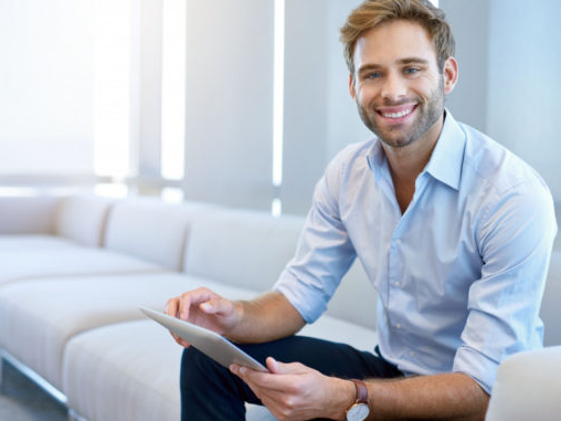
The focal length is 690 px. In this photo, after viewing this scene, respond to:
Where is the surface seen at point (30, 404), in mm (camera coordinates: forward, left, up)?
(2541, 924, -718)

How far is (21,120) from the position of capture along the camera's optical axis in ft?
16.6

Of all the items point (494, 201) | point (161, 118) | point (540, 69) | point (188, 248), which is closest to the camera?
point (494, 201)

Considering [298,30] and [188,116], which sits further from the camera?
[188,116]

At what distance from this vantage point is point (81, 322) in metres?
2.14

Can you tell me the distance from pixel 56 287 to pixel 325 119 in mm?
1265

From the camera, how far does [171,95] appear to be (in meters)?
4.52

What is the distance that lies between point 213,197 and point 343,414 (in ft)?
8.90

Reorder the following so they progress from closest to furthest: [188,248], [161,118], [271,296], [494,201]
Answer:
[494,201] → [271,296] → [188,248] → [161,118]

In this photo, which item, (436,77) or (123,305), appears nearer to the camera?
(436,77)

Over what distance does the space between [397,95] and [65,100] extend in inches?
170

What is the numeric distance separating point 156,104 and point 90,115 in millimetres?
806

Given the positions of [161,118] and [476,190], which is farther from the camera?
[161,118]

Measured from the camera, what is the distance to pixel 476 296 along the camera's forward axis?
1200mm

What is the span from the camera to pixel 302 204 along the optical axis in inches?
121

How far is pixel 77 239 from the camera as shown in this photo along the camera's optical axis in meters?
3.98

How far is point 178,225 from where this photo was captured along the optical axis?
3.08m

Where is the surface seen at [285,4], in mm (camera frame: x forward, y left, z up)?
(3147, -22, 935)

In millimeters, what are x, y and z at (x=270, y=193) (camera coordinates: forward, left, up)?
(3365, 51, 81)

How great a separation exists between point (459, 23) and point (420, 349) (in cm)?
114

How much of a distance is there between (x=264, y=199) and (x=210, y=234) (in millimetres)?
637

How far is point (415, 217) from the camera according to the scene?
1365 mm

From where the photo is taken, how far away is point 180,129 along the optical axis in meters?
4.44
